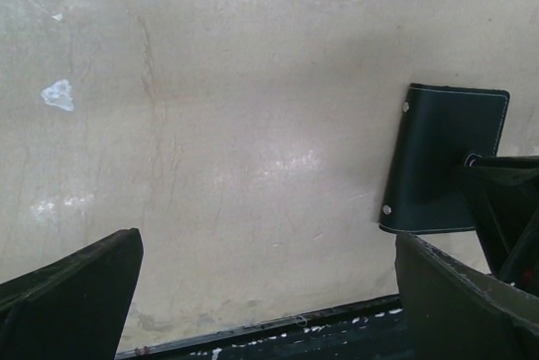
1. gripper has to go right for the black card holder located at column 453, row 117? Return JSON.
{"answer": true}
